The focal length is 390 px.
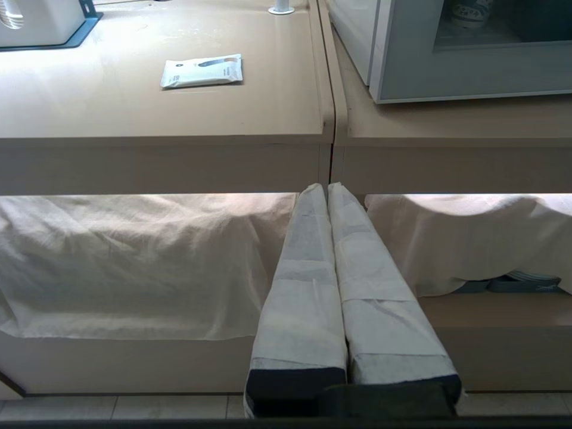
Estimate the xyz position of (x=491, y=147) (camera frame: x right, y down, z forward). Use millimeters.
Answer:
(263, -86, 493)

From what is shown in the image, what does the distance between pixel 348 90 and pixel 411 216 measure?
324mm

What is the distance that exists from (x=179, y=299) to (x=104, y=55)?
498mm

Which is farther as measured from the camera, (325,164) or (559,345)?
(559,345)

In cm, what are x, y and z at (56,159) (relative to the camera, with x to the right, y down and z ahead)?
(-30.4, -7.3, 51.6)

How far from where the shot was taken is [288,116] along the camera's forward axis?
0.517 m

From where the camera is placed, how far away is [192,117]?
0.520m

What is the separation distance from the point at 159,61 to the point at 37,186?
27.8 centimetres

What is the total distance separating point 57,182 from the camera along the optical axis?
54.5 cm

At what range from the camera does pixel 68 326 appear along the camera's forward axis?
0.851m

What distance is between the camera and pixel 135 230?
0.807 meters

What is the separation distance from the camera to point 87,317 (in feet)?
2.811

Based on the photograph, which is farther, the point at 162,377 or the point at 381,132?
the point at 162,377

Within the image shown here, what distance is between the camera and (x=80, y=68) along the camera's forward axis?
0.641 m

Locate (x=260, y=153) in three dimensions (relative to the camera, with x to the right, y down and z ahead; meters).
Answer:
(-0.034, -0.080, 0.509)

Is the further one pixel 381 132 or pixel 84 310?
pixel 84 310

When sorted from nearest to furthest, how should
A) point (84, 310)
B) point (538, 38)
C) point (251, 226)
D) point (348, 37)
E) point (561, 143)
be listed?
point (561, 143), point (538, 38), point (348, 37), point (251, 226), point (84, 310)

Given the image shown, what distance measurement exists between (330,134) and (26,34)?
59.5 centimetres

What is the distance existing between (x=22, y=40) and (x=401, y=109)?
2.198 ft

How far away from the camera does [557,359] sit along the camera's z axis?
0.949 metres

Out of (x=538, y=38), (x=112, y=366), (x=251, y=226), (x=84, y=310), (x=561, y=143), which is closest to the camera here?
(x=561, y=143)

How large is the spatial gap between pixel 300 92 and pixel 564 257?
0.649 metres

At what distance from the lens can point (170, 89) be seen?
581 mm
